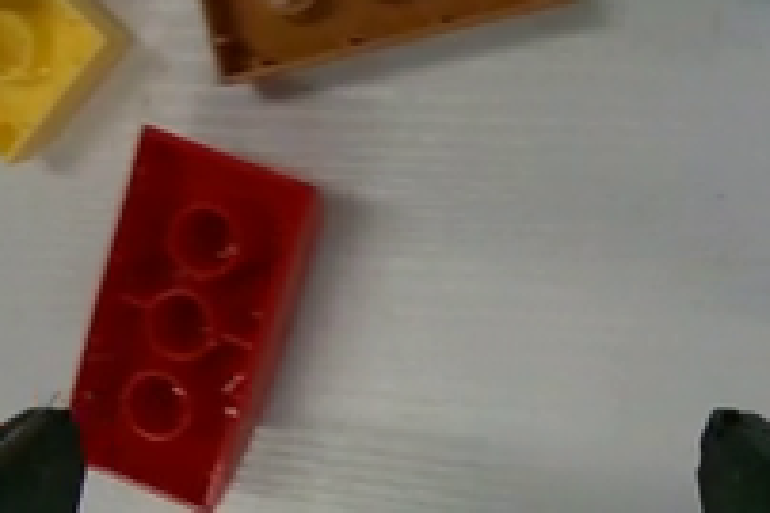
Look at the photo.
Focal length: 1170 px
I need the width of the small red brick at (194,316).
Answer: 1.3in.
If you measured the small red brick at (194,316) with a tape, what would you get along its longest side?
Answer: 2.4in.
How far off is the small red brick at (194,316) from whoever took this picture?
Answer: 8.1in.
